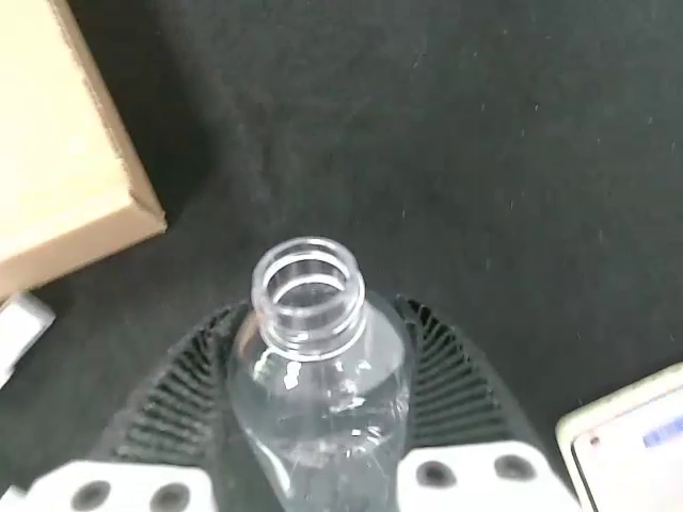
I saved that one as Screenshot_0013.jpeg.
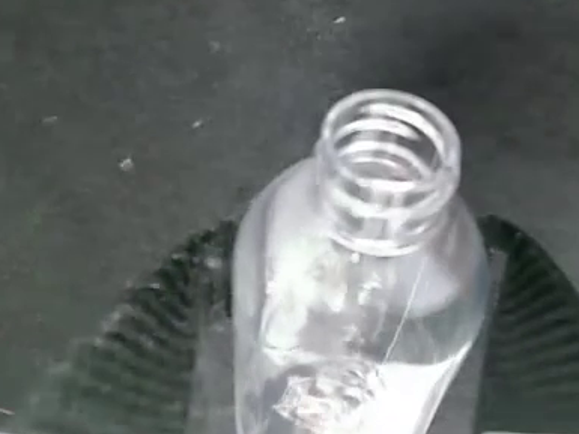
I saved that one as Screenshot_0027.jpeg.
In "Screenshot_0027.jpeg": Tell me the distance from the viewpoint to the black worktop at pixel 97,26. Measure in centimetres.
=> 12.6 centimetres.
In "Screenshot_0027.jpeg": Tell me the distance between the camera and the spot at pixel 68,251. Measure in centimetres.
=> 18.0 centimetres.
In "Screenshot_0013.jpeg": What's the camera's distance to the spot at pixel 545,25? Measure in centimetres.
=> 23.1 centimetres.
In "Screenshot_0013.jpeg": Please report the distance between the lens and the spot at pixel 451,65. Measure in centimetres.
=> 22.4 centimetres.
